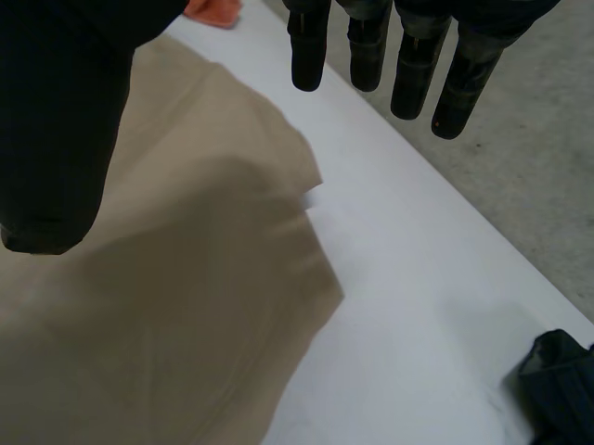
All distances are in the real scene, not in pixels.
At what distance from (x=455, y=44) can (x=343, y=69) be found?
0.683 ft

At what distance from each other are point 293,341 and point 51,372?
0.13 meters

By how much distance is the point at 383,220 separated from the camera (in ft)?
1.35

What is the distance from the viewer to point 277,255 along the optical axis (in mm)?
280

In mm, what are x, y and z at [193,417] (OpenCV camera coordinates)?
(-49, 96, 176)

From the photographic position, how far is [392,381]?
0.26 m

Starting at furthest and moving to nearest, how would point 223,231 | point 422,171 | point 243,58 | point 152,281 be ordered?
point 422,171
point 243,58
point 223,231
point 152,281

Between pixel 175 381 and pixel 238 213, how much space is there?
5.18 inches

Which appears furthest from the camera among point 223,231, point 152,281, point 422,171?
point 422,171

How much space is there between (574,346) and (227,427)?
0.35 m

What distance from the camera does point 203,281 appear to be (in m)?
0.23

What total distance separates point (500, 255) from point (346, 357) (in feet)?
1.33

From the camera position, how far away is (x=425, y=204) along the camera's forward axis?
510 millimetres

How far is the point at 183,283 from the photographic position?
0.717 feet

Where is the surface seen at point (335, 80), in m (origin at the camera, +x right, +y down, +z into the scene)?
(0.079, -0.263, 0.688)

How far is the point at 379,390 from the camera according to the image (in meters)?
0.25

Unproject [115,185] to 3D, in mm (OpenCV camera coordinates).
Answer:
(-114, -21, 232)

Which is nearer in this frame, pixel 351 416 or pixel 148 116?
pixel 351 416

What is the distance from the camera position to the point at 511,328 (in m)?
0.41

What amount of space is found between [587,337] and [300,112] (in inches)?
20.27

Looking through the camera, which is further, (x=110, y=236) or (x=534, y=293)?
(x=534, y=293)

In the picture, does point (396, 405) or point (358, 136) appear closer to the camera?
point (396, 405)

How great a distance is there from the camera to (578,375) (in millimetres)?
263
